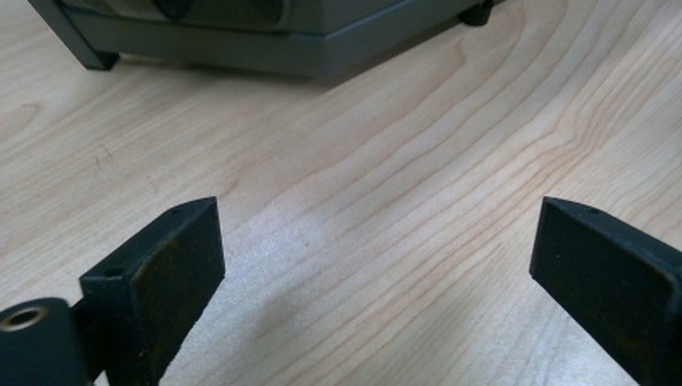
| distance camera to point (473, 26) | 18.2 centimeters. |
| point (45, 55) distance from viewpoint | 17.0 centimeters. |
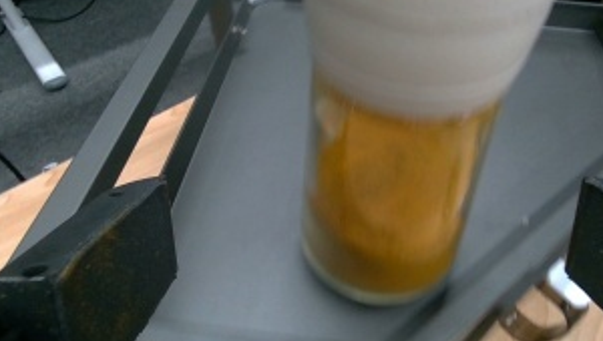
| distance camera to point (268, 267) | 18.2 centimeters. |
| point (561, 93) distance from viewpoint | 24.6 centimeters. |
